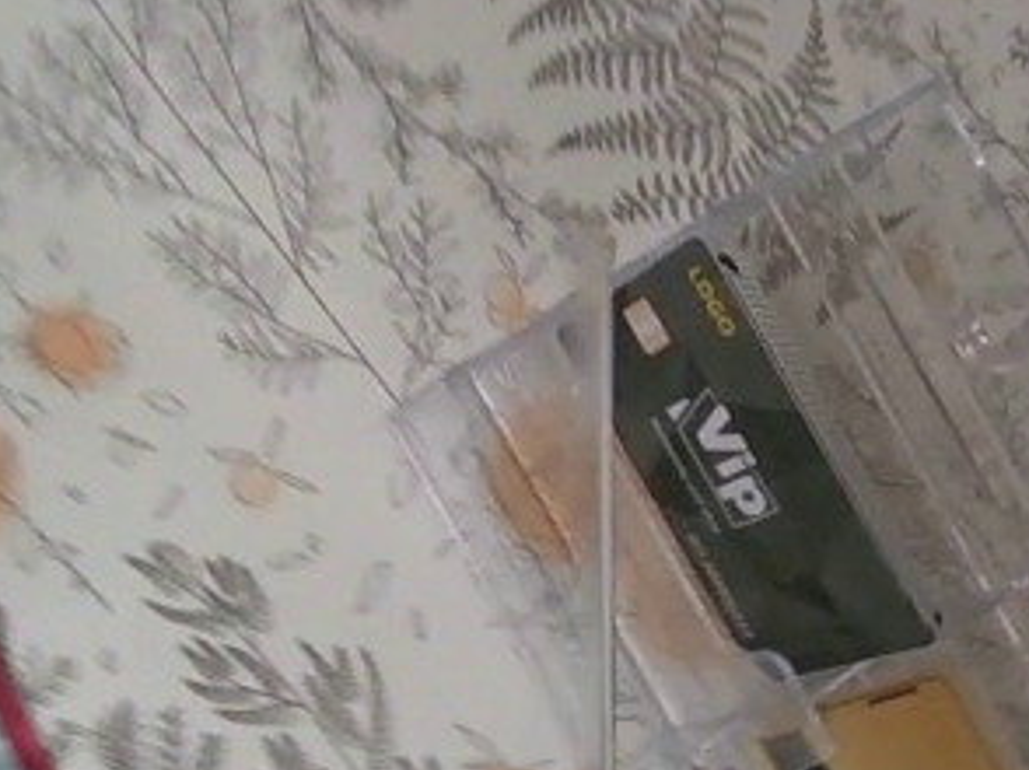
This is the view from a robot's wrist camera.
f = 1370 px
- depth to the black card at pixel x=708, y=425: 0.29 m
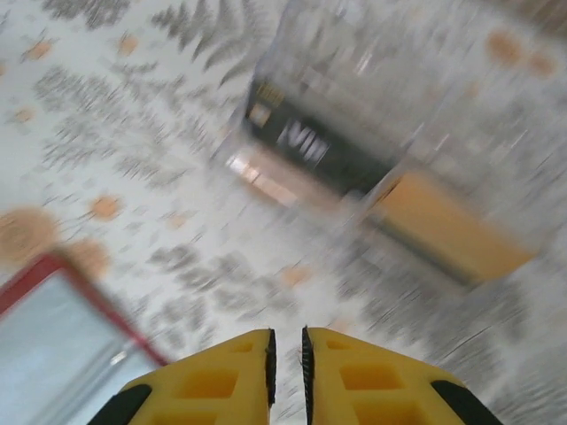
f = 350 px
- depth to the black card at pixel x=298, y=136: 0.21 m
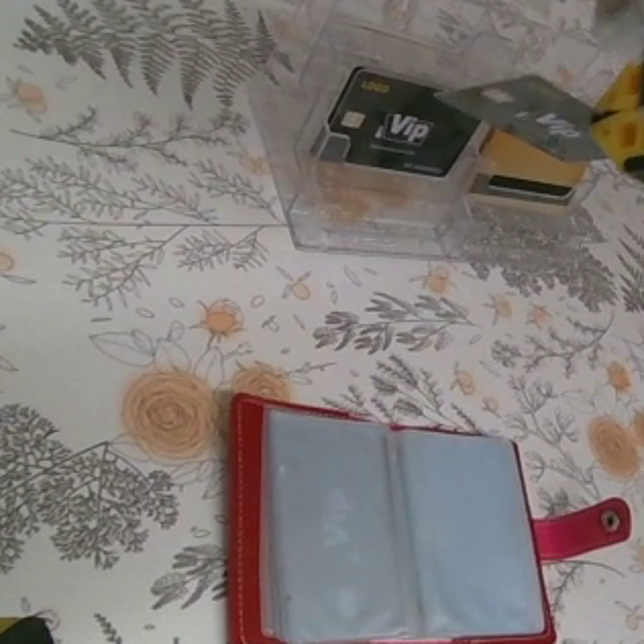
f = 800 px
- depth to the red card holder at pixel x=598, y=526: 0.39 m
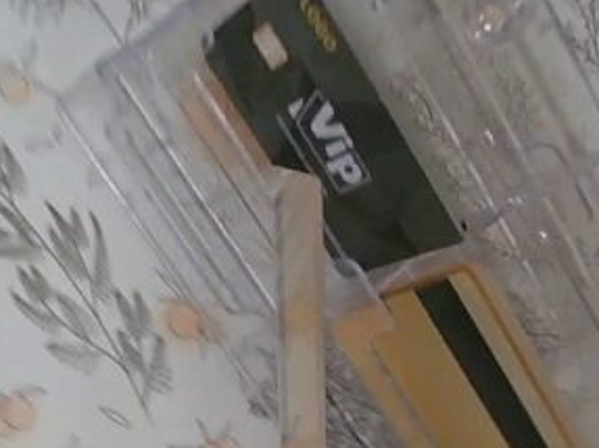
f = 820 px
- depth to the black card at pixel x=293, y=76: 0.23 m
